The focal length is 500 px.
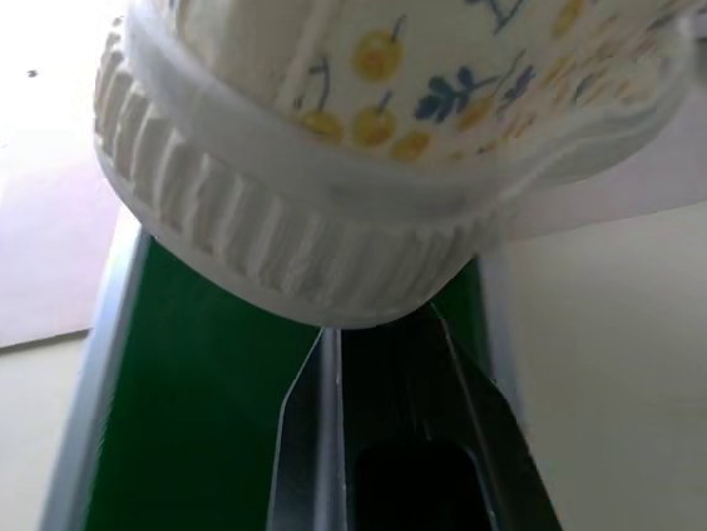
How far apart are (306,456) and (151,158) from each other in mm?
41

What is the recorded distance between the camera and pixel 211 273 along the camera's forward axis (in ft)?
0.200

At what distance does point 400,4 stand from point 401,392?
1.76 inches

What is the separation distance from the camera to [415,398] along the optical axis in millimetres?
61

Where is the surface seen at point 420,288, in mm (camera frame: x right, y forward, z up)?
(9, 64, -3)

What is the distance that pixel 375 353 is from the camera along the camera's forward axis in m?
0.066

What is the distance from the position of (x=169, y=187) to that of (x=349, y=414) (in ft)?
0.115

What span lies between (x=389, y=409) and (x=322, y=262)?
2.0cm

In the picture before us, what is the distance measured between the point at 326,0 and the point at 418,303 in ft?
0.123

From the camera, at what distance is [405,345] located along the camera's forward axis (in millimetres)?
67

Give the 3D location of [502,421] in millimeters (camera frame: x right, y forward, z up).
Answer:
(19, 63, -20)

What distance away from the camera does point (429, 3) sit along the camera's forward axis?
0.056 m

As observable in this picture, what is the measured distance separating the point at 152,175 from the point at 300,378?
3.2 cm

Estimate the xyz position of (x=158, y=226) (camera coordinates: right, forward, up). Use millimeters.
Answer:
(-25, 62, 5)

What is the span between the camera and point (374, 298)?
0.202 feet

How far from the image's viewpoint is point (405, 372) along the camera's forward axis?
0.064 m

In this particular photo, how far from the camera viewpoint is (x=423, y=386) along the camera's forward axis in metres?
0.063

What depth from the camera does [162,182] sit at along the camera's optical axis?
0.197ft
